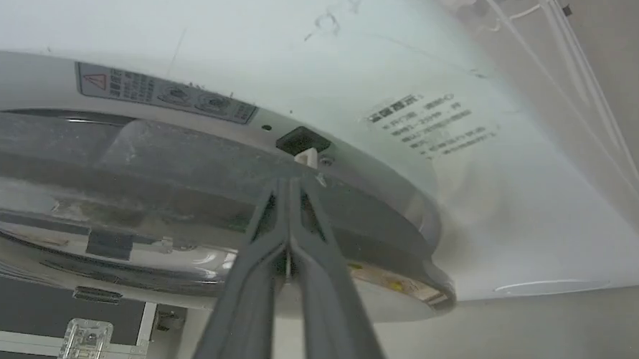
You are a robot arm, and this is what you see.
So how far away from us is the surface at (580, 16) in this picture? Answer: Roughly 24.1 inches.
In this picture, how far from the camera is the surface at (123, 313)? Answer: Roughly 38.3 inches.
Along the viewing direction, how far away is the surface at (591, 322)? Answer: Roughly 18.6 inches.
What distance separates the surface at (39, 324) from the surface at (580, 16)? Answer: Roughly 52.5 inches.
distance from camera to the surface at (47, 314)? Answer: Roughly 32.8 inches.
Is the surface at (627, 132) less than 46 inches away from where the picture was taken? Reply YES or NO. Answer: YES.
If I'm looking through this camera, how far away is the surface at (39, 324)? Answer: Roughly 32.2 inches.
